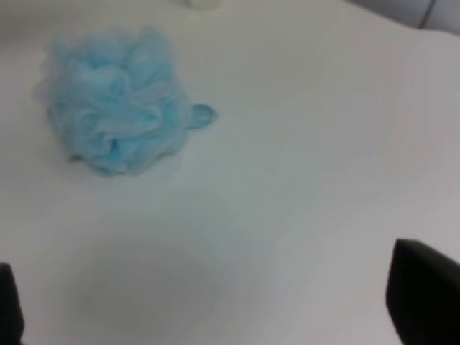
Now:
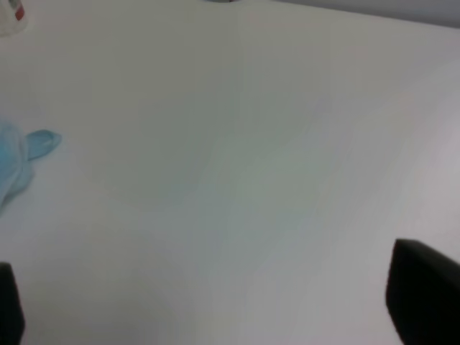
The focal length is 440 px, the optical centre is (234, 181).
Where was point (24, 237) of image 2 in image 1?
[162, 195]
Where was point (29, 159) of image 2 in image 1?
[186, 127]
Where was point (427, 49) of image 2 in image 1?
out of view
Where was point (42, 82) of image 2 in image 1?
[218, 60]
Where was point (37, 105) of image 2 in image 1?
[208, 80]
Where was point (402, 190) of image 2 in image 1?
out of view
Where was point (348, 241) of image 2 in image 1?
out of view
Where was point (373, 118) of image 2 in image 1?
out of view
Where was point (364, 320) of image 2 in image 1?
out of view
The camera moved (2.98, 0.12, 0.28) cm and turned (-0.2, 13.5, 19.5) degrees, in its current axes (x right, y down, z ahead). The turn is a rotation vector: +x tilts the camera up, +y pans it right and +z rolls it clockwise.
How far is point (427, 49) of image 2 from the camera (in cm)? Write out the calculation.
Same point in image 1: out of view, so can't triangulate
Estimated depth ≈ 54.7 cm
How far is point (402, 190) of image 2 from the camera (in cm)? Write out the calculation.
Same point in image 1: out of view, so can't triangulate
Estimated depth ≈ 43.0 cm
